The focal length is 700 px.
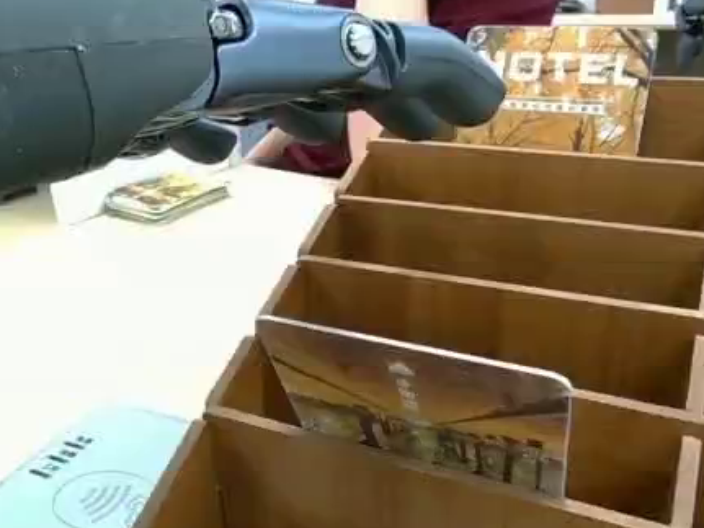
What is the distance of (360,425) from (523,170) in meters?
0.099

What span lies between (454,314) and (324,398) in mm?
49

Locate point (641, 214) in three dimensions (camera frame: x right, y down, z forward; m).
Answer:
(0.078, -0.013, 0.194)

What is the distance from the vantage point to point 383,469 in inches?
5.49

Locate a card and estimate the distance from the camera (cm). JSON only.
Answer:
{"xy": [420, 409], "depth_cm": 12.5}

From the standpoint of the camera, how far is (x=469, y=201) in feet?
0.694

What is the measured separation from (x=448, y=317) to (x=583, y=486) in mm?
50

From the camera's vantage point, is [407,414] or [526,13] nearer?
[407,414]

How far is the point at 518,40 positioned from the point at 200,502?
0.534 feet

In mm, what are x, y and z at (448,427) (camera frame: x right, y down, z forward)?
(17, 30, 126)

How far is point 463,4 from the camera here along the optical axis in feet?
2.315

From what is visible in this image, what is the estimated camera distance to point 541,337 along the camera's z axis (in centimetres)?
16.5

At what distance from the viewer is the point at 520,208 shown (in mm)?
206

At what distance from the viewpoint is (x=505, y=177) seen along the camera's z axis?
0.675 ft

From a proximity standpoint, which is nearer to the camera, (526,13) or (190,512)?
(190,512)

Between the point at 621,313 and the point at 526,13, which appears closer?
the point at 621,313

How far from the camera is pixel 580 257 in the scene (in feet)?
0.590

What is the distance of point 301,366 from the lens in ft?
0.433
